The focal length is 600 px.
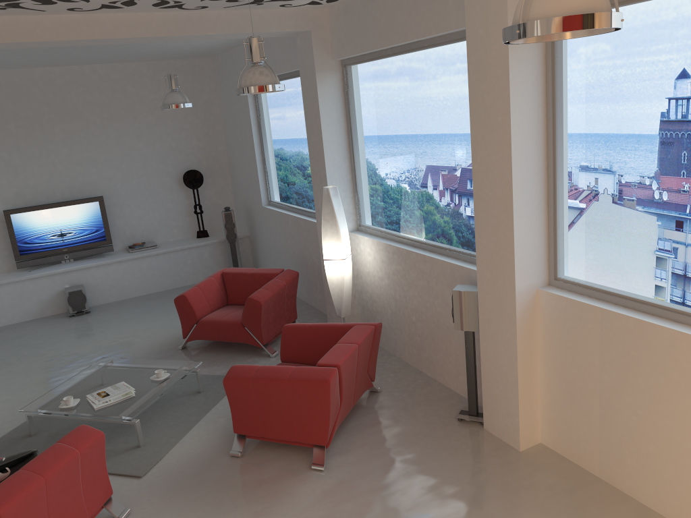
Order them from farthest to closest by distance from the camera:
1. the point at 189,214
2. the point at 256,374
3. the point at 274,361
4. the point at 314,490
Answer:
the point at 189,214, the point at 274,361, the point at 256,374, the point at 314,490

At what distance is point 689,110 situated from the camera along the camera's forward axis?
3.07 metres

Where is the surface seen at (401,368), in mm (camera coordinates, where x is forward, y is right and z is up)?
(5877, 547, -1077)

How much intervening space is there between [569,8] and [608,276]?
2.29 m

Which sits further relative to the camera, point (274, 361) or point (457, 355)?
point (274, 361)

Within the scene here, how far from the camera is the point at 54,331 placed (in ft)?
26.3

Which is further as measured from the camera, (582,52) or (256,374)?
(256,374)

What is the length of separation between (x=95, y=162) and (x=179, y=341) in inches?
146

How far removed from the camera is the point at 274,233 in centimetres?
875

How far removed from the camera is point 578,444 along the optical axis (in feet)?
13.4

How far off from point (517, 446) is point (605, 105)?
96.2 inches

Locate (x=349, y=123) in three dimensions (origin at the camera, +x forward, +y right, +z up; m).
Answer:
(6.28, 0.04, 1.42)

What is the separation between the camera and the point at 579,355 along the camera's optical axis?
154 inches

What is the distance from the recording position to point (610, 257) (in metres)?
3.70

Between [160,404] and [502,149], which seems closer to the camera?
[502,149]

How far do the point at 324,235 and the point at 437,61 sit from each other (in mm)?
2055

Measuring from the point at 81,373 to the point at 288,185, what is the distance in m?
3.70

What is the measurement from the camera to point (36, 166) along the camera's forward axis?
29.0ft

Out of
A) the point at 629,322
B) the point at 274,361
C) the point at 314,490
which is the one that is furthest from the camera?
the point at 274,361

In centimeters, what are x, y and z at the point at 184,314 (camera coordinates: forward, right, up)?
(673, -181, -63)

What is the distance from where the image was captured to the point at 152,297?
9126 mm

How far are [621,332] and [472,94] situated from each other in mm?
1799

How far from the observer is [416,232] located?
18.4ft
